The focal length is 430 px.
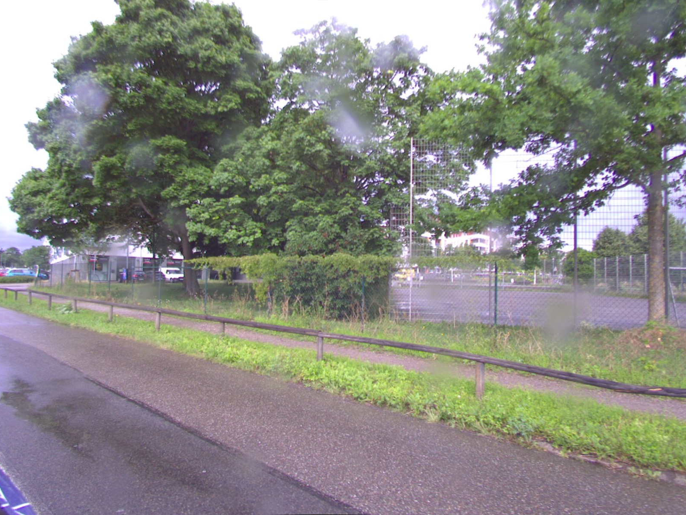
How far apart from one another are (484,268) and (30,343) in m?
8.62

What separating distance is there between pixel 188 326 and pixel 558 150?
484 inches

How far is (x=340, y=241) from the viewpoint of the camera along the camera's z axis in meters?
14.5

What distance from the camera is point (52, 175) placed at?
21.4 meters

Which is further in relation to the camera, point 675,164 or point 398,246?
point 398,246

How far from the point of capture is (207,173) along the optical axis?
17.2m

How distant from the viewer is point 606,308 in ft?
44.1

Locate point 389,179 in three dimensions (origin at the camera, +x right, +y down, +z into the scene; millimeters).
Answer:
(1921, -3145, 17890)

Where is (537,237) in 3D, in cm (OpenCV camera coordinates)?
(450, -45, 1009)

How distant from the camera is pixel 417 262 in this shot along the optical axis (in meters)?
8.50

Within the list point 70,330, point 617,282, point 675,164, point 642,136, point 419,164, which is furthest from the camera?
point 419,164

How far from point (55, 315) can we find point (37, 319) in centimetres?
86

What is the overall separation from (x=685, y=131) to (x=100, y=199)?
2010 cm

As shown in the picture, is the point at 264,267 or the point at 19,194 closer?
the point at 264,267

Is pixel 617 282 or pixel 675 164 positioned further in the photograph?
pixel 617 282

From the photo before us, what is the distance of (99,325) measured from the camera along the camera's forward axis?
34.2ft

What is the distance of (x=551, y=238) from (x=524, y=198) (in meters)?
1.27

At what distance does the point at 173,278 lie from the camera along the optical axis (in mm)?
50417

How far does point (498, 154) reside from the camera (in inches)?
408

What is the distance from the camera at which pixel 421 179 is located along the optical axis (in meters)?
17.6

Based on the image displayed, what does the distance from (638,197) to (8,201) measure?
26.2 metres

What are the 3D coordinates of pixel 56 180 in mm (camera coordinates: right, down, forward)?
(-13977, -3654, 20330)

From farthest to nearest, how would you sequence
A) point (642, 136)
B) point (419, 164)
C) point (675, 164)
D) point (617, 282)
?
point (419, 164) > point (617, 282) > point (642, 136) > point (675, 164)
